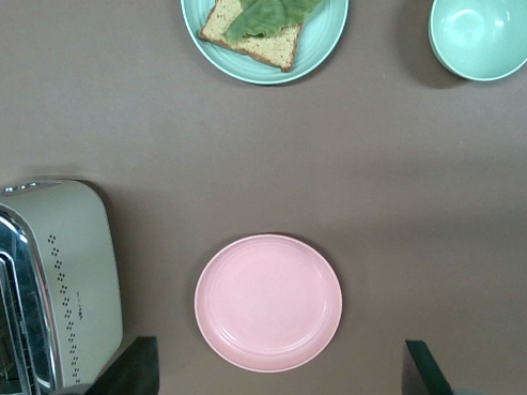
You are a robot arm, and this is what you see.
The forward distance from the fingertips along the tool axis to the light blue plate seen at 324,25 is 37 centimeters.
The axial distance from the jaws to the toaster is 22 centimeters.
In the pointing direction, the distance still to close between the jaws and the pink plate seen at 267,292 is 40 centimeters.
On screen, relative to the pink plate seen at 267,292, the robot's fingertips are lower.
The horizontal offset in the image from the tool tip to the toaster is 24 centimeters left.
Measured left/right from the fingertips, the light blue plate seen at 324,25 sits 3 centimeters right.
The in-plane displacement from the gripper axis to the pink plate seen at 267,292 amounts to 5 centimeters left and 9 centimeters down.
